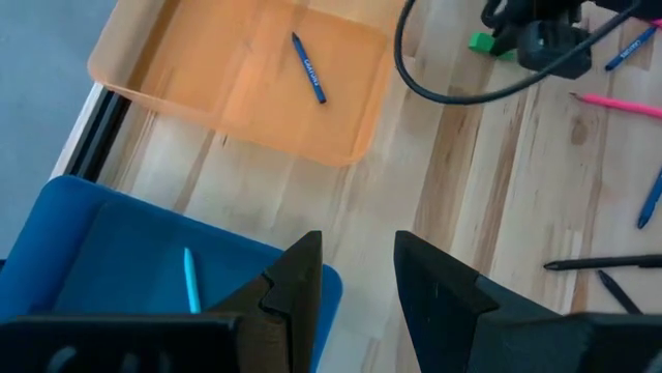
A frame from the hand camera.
Operator: To move the green eraser at (x=481, y=41) farther from the middle of the picture, which way would it have to go, left or right?
Robot: Right
Operator: Suppose the robot wants the light blue stick at (x=189, y=264) to leave its view as fast as possible. Should it rotate the camera left or right?
Robot: Right
Operator: Scanning the picture right to left like Arabic text, which would you reach first, the light blue stick at (x=189, y=264) or the green eraser at (x=481, y=41)?
Robot: The green eraser
